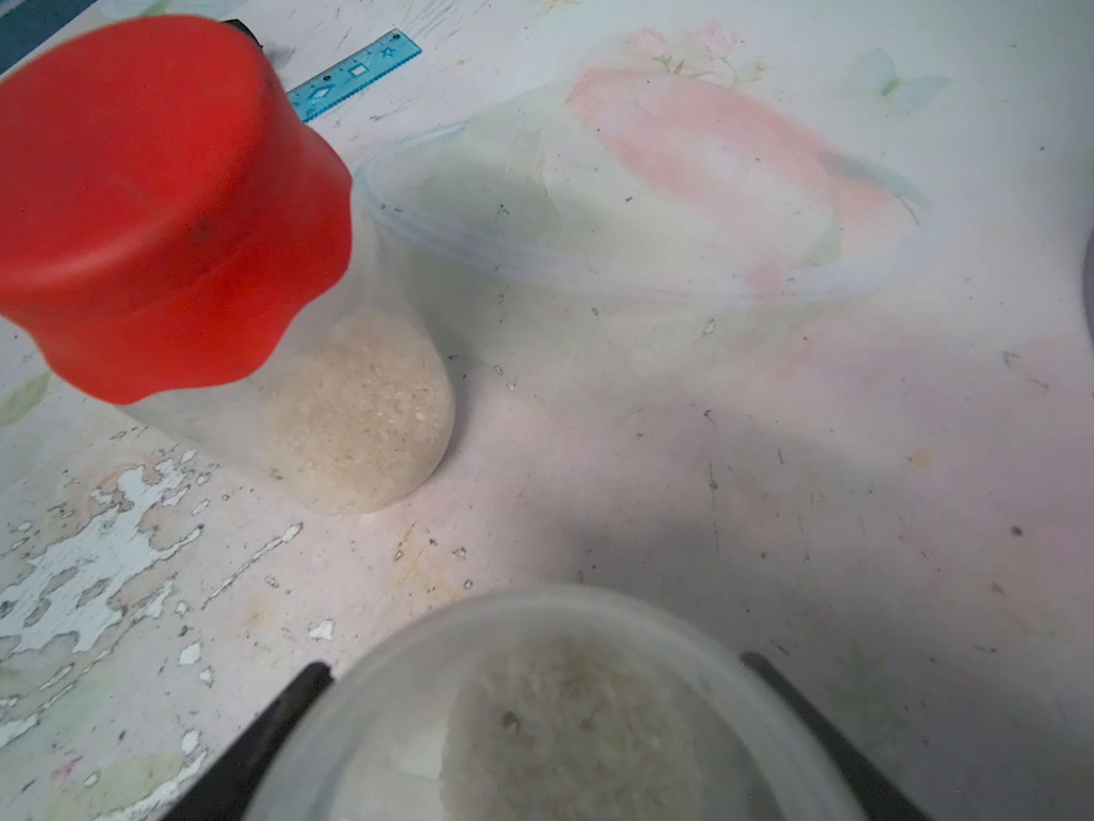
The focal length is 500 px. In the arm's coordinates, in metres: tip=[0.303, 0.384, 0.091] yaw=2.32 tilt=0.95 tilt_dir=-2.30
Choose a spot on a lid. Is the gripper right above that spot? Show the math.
Lid: pixel (408, 763)
Going straight down, the gripper lands at: (551, 678)
Offset right in the picture ~ -0.017 m
Offset up in the picture ~ -0.012 m
Picture right, in the arm's axes = (cos(yaw), sin(yaw)) = (cos(2.32), sin(2.32)) = (-0.681, 0.732)
Picture up, in the arm's axes = (-sin(yaw), cos(yaw)) = (-0.732, -0.681)
Move = offset right * picture right + offset up * picture up = -0.017 * (-0.681, 0.732) + (-0.012) * (-0.732, -0.681) = (0.020, -0.004) m
Target = tip + move = (0.303, 0.384) + (0.020, -0.004) = (0.323, 0.380) m
Length of the move = sqrt(0.020**2 + (-0.004)**2) = 0.02040 m
Lined up (within 0.02 m)? 0.02040 >= 0.02, so no
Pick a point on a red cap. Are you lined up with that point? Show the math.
Red cap: pixel (132, 203)
Going straight down, the gripper lands at: (551, 678)
Offset right in the picture ~ -0.055 m
Offset up in the picture ~ 0.061 m
Picture right, in the arm's axes = (cos(yaw), sin(yaw)) = (cos(2.32), sin(2.32)) = (-0.681, 0.732)
Picture up, in the arm's axes = (-sin(yaw), cos(yaw)) = (-0.732, -0.681)
Move = offset right * picture right + offset up * picture up = -0.055 * (-0.681, 0.732) + 0.061 * (-0.732, -0.681) = (-0.007, -0.082) m
Target = tip + move = (0.303, 0.384) + (-0.007, -0.082) = (0.296, 0.302) m
Length of the move = sqrt((-0.007)**2 + (-0.082)**2) = 0.082 m
Lined up (within 0.02 m)? 0.082 >= 0.02, so no
